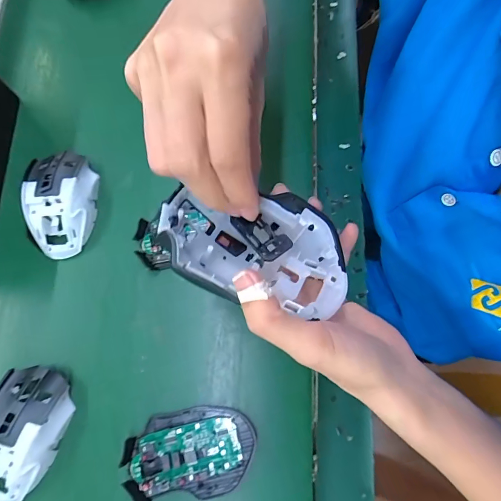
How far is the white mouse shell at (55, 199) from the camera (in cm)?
37.5
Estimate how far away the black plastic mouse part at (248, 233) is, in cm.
20.5
